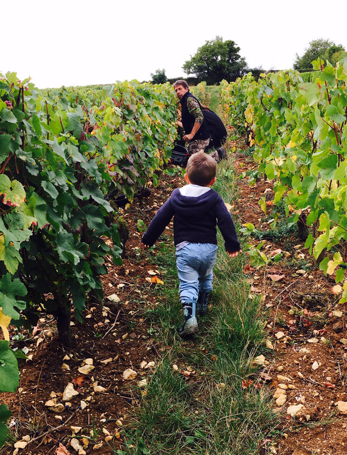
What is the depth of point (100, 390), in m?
2.334
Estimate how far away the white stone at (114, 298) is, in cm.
324.4
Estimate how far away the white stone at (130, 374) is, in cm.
247.3
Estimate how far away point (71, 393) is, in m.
2.270
